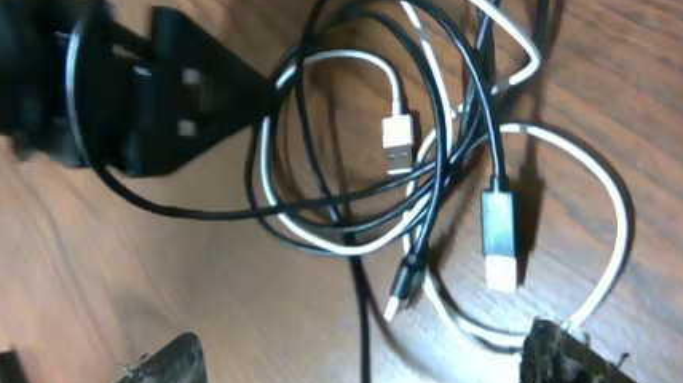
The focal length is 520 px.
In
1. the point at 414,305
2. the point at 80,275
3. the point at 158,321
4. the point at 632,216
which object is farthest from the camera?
the point at 80,275

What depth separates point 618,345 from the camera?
179 millimetres

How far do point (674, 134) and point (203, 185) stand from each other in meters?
0.262

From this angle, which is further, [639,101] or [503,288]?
[503,288]

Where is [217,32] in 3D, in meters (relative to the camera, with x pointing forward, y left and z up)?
(0.341, 0.081, 0.104)

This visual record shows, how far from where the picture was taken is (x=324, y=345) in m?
0.264

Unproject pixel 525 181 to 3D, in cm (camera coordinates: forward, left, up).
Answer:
(20.4, -7.3, 0.4)

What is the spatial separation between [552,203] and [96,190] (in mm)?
367

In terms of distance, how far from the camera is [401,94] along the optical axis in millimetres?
245

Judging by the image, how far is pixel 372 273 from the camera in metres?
0.248

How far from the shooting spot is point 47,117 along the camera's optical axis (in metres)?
0.207

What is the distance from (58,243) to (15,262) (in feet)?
0.335

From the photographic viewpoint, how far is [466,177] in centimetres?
22.1

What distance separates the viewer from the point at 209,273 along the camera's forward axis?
328 mm

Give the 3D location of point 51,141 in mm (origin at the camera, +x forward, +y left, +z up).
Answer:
(214, 119, 21)

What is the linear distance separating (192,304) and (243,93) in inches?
6.31

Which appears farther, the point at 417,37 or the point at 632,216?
the point at 417,37

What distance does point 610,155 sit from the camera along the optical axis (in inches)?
7.30

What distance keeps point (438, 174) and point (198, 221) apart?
184mm

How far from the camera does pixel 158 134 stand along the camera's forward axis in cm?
20.6

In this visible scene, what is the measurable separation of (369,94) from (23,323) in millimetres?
447

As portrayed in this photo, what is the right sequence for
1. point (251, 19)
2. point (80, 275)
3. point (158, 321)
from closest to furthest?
point (251, 19) < point (158, 321) < point (80, 275)

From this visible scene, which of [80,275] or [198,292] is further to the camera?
[80,275]
